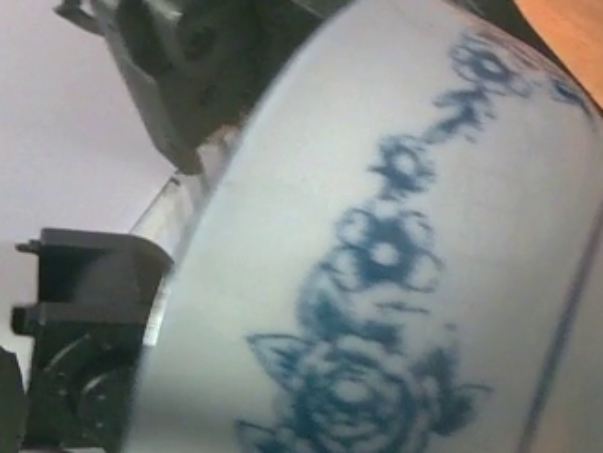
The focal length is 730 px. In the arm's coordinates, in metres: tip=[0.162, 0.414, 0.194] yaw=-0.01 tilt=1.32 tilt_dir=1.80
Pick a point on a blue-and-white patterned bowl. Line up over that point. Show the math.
Blue-and-white patterned bowl: pixel (414, 333)
Going straight down, the gripper lands: right of the image
Gap right in the image ≈ 0.016 m (measured parallel to the ground, though from here the point appears left of the landing spot)
Gap up in the image ≈ -0.001 m
Image right, in the arm's axes = (cos(yaw), sin(yaw)) = (cos(-0.01), sin(-0.01)) = (1.000, -0.010)
Image up, in the arm's axes = (-sin(yaw), cos(yaw)) = (0.010, 1.000)
Move = gap right · image right + gap up · image up = 0.016 · (1.000, -0.010) + (-0.001) · (0.010, 1.000) = (0.016, -0.001) m
Target = tip + move = (0.162, 0.414) + (0.016, -0.001) = (0.178, 0.413) m
Distance to move = √(0.016² + (-0.001)²) = 0.016 m
Lined up already (within 0.02 m)? 0.016 < 0.02, so yes
